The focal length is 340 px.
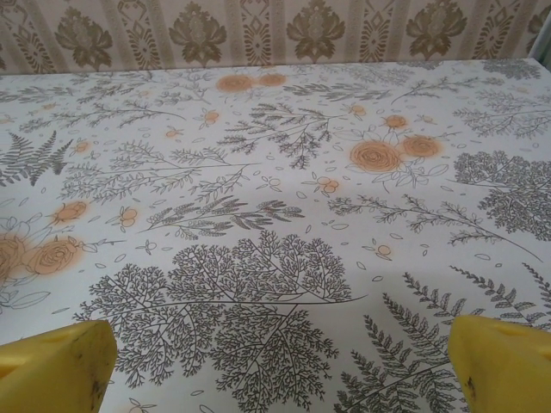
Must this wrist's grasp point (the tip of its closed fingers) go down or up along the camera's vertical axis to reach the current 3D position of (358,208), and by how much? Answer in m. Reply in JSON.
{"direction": "up", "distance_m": 0.034}

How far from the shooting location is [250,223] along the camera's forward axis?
0.229 metres

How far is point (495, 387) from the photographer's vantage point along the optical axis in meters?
0.075

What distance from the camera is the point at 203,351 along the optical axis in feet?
0.561

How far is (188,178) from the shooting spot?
10.31 inches

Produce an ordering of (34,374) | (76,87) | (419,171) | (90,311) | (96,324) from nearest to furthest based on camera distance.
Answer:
(34,374), (96,324), (90,311), (419,171), (76,87)

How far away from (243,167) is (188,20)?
0.237m

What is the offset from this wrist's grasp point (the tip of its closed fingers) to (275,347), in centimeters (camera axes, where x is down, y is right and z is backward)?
(3.6, -0.3, -7.8)

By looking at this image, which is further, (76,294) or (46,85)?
(46,85)

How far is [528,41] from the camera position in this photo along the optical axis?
0.404 metres

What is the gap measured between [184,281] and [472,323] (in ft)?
0.514

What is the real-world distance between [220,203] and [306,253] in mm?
74

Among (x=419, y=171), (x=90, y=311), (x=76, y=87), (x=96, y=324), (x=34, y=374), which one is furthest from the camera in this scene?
(x=76, y=87)

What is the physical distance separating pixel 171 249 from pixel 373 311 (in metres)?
0.128

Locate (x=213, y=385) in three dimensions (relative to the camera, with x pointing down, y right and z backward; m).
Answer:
(0.086, -0.031, -0.160)

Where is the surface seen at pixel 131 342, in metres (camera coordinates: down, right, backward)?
(0.071, -0.077, -0.176)

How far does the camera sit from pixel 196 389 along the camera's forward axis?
15.9 cm

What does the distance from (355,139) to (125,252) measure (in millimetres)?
201

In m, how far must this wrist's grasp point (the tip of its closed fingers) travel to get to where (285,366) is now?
0.084

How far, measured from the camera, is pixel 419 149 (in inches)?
10.91

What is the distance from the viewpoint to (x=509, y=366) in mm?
71

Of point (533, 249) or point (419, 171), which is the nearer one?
point (533, 249)

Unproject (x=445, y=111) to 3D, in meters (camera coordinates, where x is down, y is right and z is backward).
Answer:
(-0.089, 0.158, -0.314)

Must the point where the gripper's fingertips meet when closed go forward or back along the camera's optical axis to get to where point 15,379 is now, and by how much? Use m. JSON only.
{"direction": "back", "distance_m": 0.029}

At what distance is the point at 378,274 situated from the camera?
0.649ft

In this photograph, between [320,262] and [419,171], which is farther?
[419,171]

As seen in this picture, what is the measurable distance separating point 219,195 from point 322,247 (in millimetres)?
86
